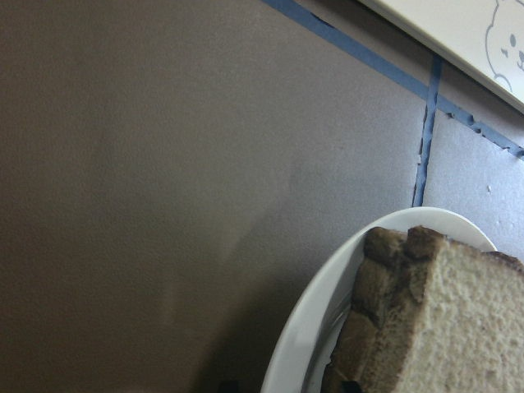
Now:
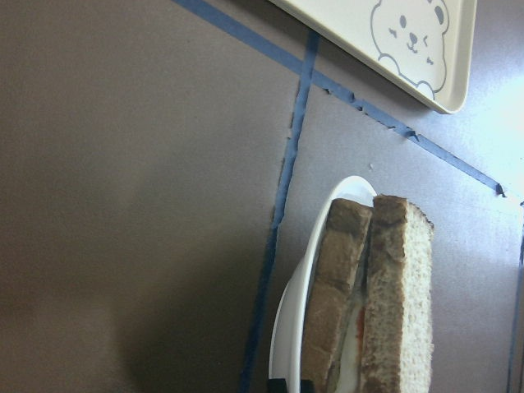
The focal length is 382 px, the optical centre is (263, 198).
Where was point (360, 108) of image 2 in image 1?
[479, 131]
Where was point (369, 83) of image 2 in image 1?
[485, 104]
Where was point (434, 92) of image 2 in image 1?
out of view
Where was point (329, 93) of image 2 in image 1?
[452, 117]
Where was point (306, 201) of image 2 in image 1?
hidden
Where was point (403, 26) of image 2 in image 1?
[513, 45]
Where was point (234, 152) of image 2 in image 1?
[374, 181]
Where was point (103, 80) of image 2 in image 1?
[270, 118]
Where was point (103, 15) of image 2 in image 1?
[269, 56]
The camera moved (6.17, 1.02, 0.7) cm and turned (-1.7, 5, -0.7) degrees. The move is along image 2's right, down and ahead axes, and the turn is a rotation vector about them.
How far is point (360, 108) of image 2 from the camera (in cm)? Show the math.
Same point in image 1: (479, 131)
Lens distortion: small
Corrected for the turn = (479, 131) rotated by (1.7, -5, 0.7) degrees = (439, 125)
Shift in x = 439 - 360 = 79 px
Pixels from centre = 439 - 263 = 176 px
Depth = (focal length * move right - pixels from centre * move ahead) / shift = (382 * 6.17 - 176 * 0.7) / 79 = (2356.94 - 123.2) / 79 = 2233.74 / 79 = 28.3 cm
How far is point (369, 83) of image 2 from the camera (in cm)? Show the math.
Same point in image 1: (485, 104)
Lens distortion: small
Corrected for the turn = (485, 104) rotated by (1.7, -5, 0.7) degrees = (445, 99)
Shift in x = 445 - 369 = 76 px
Pixels from centre = 445 - 263 = 182 px
Depth = (focal length * move right - pixels from centre * move ahead) / shift = (382 * 6.17 - 182 * 0.7) / 76 = (2356.94 - 127.4) / 76 = 2229.54 / 76 = 29.3 cm
